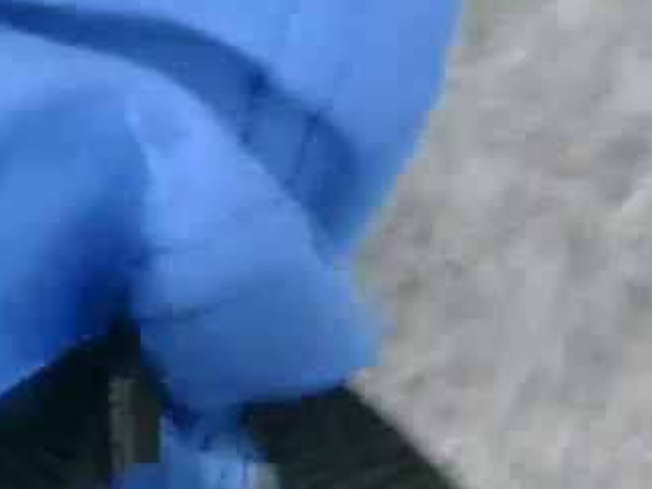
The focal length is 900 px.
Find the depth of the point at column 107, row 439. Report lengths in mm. ~111 mm
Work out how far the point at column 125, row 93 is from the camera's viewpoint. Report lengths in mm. ~100 mm
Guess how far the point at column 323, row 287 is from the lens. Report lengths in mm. ~109 mm
